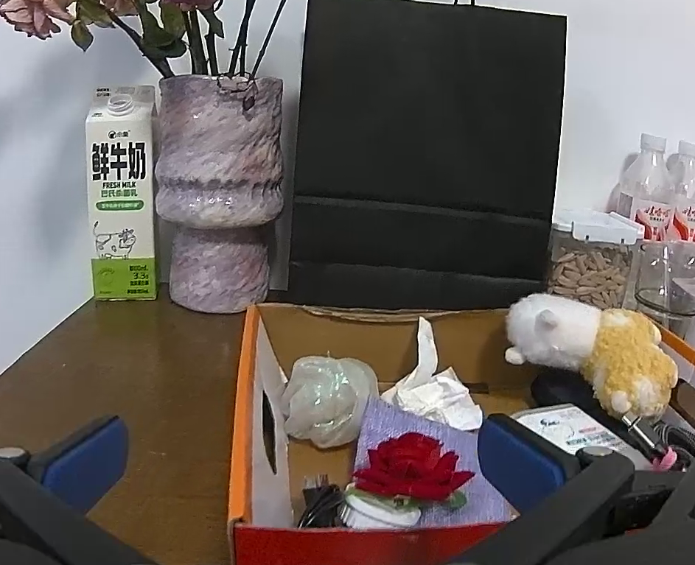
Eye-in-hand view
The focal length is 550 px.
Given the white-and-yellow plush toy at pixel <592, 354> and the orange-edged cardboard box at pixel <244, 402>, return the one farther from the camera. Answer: That would be the white-and-yellow plush toy.
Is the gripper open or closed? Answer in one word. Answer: Open
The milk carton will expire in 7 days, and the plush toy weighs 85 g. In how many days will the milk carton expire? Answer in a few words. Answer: 7 days
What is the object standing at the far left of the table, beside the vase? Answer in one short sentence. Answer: It is a carton of fresh milk.
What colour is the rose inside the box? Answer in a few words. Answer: Deep red
